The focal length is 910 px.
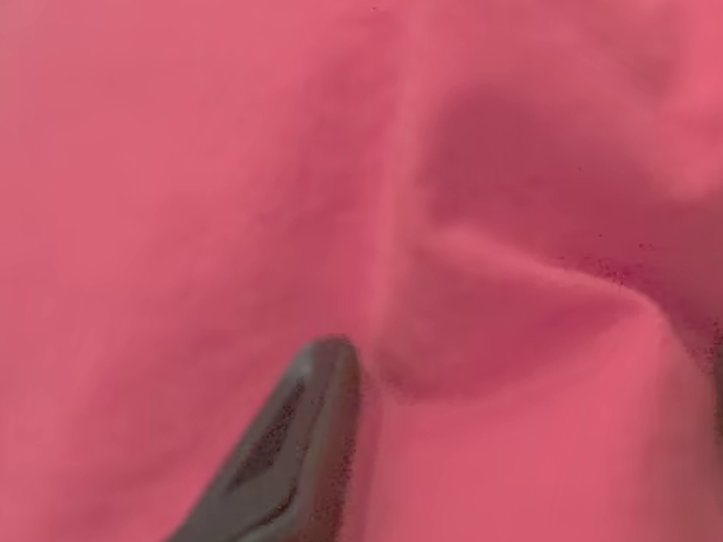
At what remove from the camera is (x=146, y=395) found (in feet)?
0.338

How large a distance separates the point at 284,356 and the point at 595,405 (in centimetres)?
3.4

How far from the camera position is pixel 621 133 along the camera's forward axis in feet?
0.300

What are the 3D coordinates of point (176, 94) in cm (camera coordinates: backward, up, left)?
(-11.4, 2.1, 2.1)

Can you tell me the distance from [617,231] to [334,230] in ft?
0.102

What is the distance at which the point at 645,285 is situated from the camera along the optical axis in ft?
0.311

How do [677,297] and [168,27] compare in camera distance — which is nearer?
[677,297]

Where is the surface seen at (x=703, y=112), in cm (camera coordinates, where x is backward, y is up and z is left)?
(-9.2, 1.7, -3.6)

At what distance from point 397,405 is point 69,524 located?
0.120 ft

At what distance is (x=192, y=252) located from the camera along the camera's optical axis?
105 millimetres

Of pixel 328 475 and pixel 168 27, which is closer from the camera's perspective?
pixel 328 475

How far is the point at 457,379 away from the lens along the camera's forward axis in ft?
0.310

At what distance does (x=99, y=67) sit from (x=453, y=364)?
6.2 centimetres

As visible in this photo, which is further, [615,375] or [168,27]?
[168,27]

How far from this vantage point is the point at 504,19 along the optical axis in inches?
3.69

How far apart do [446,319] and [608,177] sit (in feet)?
0.073

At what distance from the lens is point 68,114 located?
0.123m

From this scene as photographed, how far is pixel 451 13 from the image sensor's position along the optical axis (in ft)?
0.308

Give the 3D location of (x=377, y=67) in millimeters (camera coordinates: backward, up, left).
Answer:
(-104, 23, -2)

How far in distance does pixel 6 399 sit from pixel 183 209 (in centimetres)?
3.1

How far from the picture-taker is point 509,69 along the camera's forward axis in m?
0.092
